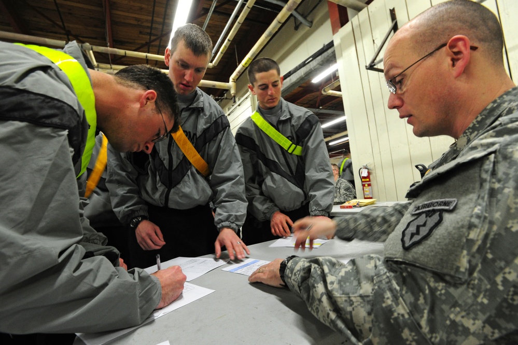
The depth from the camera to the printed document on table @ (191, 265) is 98.1cm.
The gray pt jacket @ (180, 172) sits 116.9cm from the camera.
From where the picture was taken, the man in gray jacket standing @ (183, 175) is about 117.0cm away.
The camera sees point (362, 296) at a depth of 55.6cm.
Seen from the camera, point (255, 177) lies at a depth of 153.3cm.
